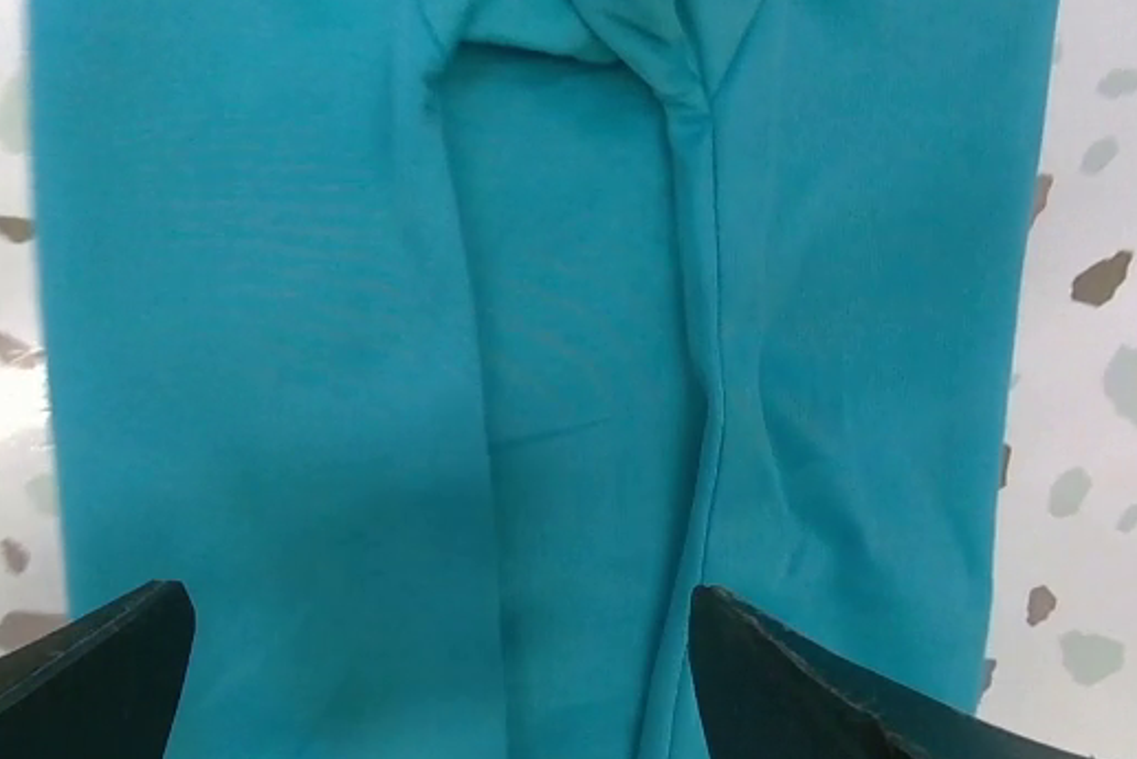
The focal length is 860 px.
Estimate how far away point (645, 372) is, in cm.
20.4
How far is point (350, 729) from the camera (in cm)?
20.7
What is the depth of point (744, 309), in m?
0.204
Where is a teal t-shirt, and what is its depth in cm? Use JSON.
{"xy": [273, 368], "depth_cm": 19.4}
